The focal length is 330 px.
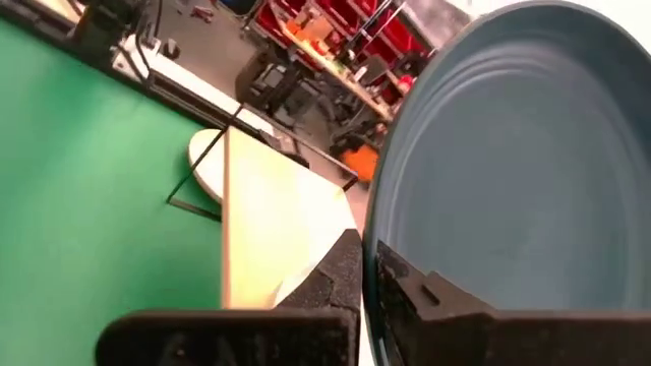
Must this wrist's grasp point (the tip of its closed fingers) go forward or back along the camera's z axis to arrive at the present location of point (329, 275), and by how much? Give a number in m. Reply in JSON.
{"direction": "back", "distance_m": 0.036}

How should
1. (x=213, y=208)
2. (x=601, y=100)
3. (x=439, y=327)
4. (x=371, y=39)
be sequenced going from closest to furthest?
(x=439, y=327) → (x=601, y=100) → (x=213, y=208) → (x=371, y=39)

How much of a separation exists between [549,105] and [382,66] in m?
3.41

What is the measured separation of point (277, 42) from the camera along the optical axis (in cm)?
286.7

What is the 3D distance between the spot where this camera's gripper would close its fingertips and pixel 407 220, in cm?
3.4

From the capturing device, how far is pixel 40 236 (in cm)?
29.9

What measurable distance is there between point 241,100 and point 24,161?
2373mm

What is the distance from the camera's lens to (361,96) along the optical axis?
9.701 feet

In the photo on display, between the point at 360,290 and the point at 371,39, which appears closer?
the point at 360,290

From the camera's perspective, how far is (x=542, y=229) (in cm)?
16.1

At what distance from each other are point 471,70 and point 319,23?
291.5 cm

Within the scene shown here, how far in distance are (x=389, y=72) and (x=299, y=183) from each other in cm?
338.5

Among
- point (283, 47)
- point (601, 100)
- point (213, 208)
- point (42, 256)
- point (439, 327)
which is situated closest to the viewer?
point (439, 327)

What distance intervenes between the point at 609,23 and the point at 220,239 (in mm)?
437

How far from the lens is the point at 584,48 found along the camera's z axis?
5.88 inches

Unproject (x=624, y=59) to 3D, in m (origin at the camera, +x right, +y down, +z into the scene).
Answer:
(0.138, -0.058, 0.152)

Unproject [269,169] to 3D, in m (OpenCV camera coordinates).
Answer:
(-0.066, -0.017, 0.375)

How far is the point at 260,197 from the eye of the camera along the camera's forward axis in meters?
0.33

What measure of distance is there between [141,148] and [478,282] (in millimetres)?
460

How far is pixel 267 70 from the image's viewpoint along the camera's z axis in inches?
101.24

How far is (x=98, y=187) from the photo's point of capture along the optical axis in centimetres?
37.1

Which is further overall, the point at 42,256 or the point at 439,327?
the point at 42,256

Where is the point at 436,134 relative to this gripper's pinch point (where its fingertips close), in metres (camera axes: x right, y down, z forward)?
(0.035, -0.039, 0.027)

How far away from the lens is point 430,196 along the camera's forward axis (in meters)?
0.14

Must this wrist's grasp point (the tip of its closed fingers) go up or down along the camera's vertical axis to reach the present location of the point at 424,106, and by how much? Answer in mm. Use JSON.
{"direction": "up", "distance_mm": 49}

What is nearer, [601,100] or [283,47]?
[601,100]

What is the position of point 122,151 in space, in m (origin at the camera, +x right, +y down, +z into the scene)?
(-0.269, -0.042, 0.429)
